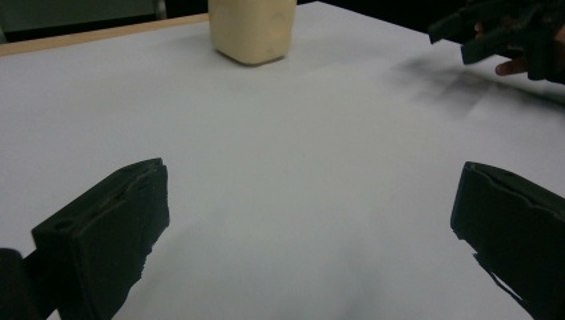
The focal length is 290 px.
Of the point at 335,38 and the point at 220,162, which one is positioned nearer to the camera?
the point at 220,162

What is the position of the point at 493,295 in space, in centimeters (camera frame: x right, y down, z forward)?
(11.8, 7.5, 16.0)

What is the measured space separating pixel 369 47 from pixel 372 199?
32.7cm

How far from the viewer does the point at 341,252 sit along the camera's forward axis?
0.170 meters

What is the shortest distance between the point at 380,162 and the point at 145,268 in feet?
0.604

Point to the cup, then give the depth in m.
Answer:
[251, 27], 0.315 m

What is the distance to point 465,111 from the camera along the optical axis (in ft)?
1.059

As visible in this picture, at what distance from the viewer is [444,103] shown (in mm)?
332

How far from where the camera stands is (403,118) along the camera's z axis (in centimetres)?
29.6

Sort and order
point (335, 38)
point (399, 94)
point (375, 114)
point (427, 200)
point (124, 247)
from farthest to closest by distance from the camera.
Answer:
point (335, 38), point (399, 94), point (375, 114), point (427, 200), point (124, 247)

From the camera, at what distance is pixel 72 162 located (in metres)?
0.201

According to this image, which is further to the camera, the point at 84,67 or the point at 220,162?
the point at 84,67

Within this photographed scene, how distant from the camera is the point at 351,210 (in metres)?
0.196

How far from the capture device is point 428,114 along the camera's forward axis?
0.308m

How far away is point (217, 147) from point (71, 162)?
10.2cm

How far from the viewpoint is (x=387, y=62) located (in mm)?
412

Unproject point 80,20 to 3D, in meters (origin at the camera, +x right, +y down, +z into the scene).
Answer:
(-1.023, -0.707, 1.452)

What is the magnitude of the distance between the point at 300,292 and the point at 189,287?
0.056 meters
